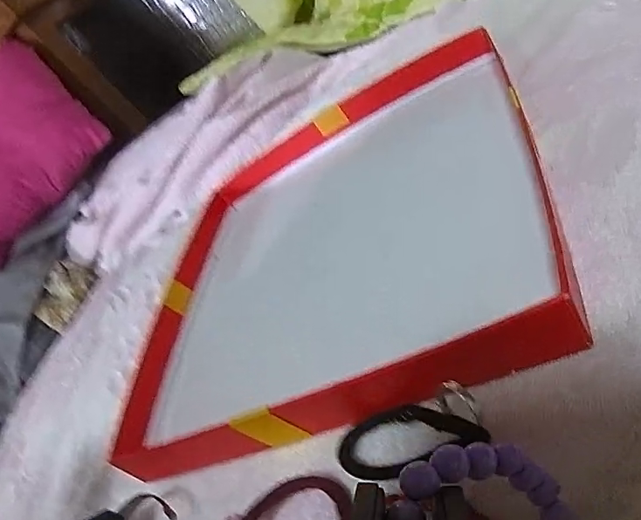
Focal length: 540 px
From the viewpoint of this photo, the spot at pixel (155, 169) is 69 centimeters away.
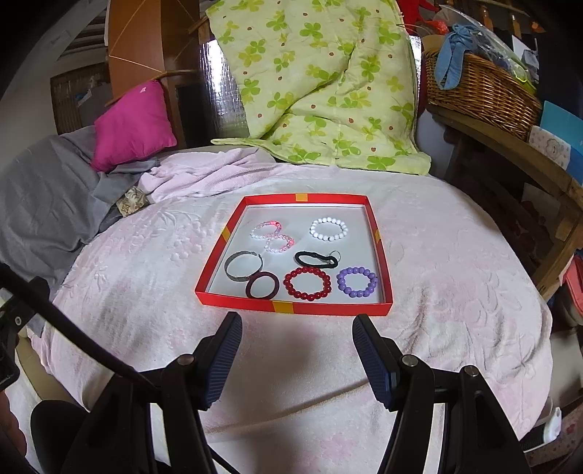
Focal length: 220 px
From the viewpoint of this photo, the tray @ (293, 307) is 27 centimeters away.
